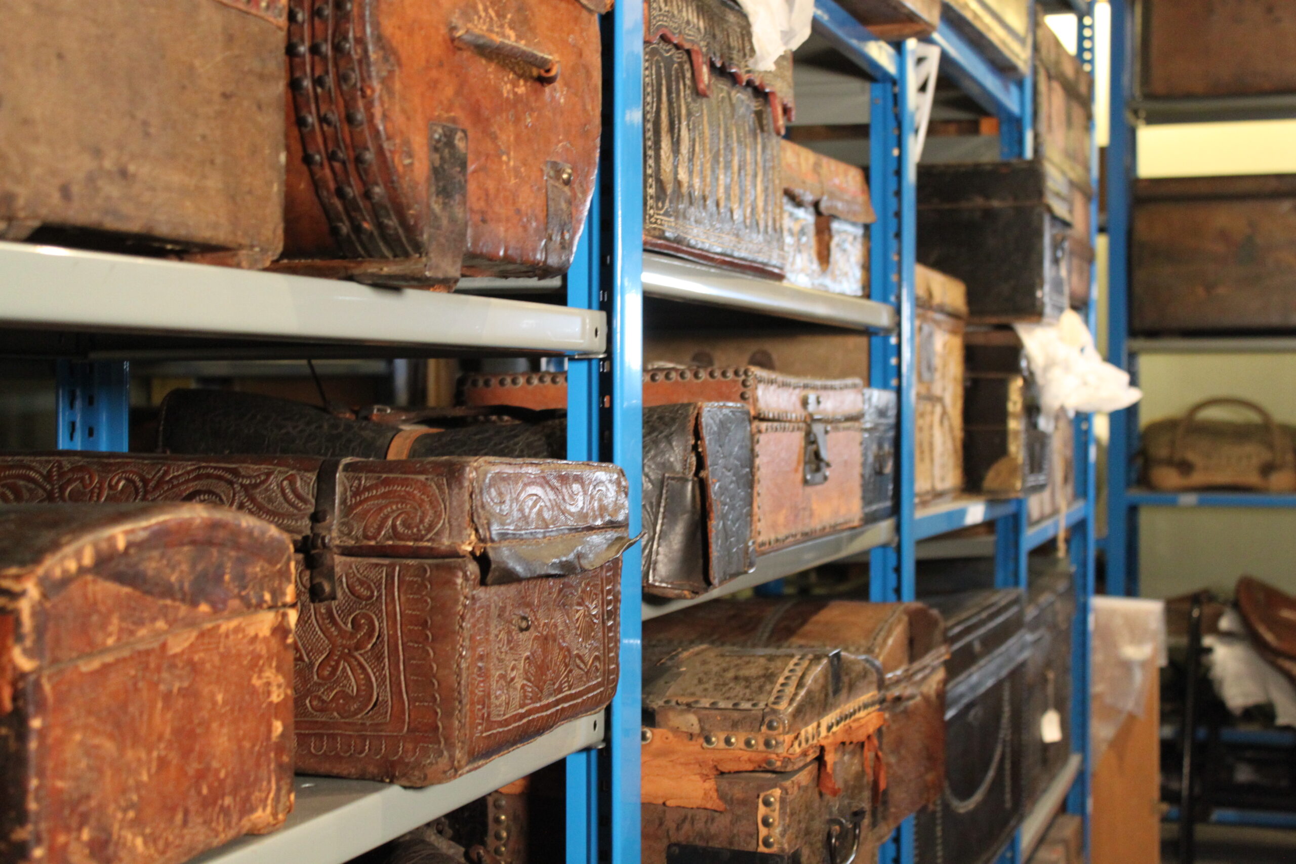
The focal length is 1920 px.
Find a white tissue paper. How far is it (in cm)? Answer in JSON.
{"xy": [1073, 369], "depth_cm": 436.8}
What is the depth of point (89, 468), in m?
2.095
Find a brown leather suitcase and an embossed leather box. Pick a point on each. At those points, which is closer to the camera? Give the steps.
Brown leather suitcase: at (780, 437), depth ~ 277.6 cm
Embossed leather box: at (669, 482), depth ~ 247.7 cm
Compare the depths: 247.7 < 277.6
Closer to the camera: embossed leather box
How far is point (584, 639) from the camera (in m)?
2.214
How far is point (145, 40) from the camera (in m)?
1.770
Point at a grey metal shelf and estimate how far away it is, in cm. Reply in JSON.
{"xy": [788, 564], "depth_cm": 283.0}
